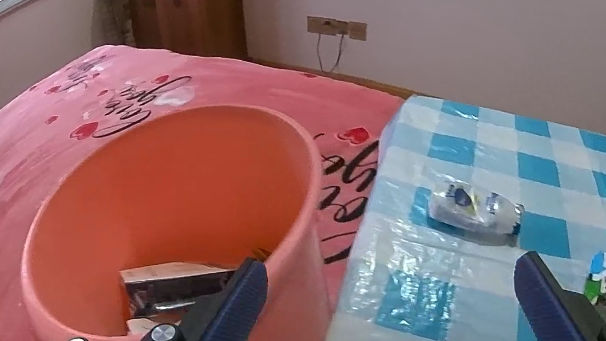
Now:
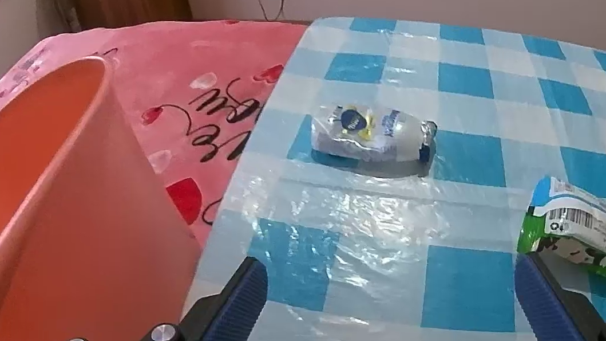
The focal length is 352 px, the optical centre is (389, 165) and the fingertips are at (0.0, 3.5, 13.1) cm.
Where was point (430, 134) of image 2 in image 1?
[521, 214]
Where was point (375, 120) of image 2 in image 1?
[479, 199]
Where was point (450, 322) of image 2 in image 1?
out of view
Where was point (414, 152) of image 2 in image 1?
[509, 228]
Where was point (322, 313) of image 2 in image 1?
out of view
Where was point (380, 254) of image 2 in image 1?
[484, 302]
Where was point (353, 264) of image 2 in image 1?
[465, 308]
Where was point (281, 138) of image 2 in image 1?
[398, 204]
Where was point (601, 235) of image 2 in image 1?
out of view
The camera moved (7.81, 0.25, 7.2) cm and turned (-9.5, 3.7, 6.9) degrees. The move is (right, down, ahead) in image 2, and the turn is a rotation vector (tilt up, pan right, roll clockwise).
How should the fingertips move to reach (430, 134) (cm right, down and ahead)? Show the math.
Match in image 1: (521, 214)
Lens distortion: too large to triangulate
Depth ≈ 26.3 cm
Right of the camera = (x − centre x) × depth / focal length = (430 − 389) × 26.3 / 352 = 3.1 cm
Down from the camera = (y − centre y) × depth / focal length = (134 − 165) × 26.3 / 352 = -2.3 cm
Offset = (right, down, depth) − fingertips = (3.1, -2.3, 26.3) − (0.0, 3.5, 13.1) = (3.1, -5.8, 13.2) cm
Would closing now pinch that exact spot? no
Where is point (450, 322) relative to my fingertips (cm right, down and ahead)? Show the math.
Match in image 1: out of view, so can't triangulate
Depth ≈ 18.8 cm
Right of the camera ≈ 3.5 cm
Down from the camera ≈ 9.2 cm
Offset = (right, down, depth) − fingertips = (3.5, 9.2, 18.8) − (0.0, 3.5, 13.1) = (3.5, 5.7, 5.7) cm
Would closing now pinch that exact spot? no
